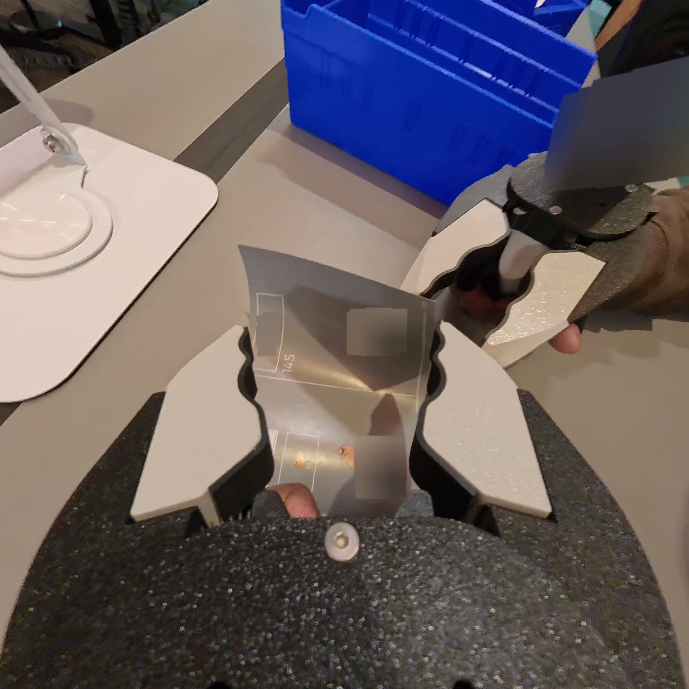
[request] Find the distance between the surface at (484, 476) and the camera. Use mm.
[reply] The camera is 64 millimeters from the surface at (484, 476).
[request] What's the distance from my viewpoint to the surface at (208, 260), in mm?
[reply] Approximately 236 millimeters.
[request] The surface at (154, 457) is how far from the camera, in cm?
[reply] 6.8 centimeters from the camera.
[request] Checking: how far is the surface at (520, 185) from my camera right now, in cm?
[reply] Maybe 16.9 centimeters.
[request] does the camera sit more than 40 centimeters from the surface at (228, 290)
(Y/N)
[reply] N.
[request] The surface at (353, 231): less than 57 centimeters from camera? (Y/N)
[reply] Y.
